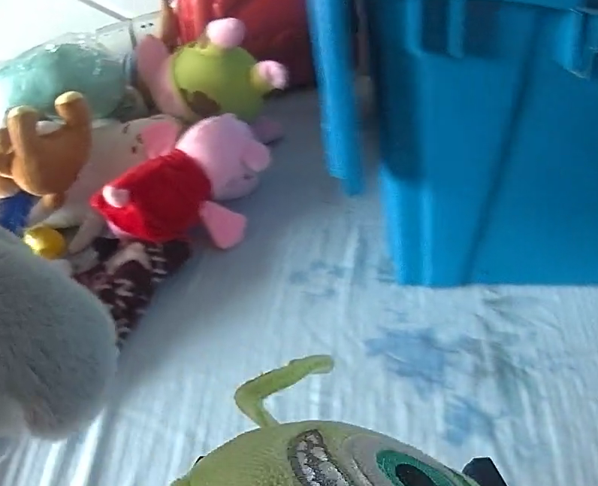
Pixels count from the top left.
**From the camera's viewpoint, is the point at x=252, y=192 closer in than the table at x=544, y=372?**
nope

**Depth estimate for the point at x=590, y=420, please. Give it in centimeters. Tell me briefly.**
The z-distance from the camera to the point at x=590, y=420 is 28.9cm.

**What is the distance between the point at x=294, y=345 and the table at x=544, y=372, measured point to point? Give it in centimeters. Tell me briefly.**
From the point at x=294, y=345 to the table at x=544, y=372 it is 21.1cm.

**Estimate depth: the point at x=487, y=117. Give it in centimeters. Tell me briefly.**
The estimated depth of the point at x=487, y=117 from the camera is 28.3cm.

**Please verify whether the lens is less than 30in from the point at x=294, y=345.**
yep

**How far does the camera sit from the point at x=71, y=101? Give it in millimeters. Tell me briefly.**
The camera is separated from the point at x=71, y=101 by 460mm.

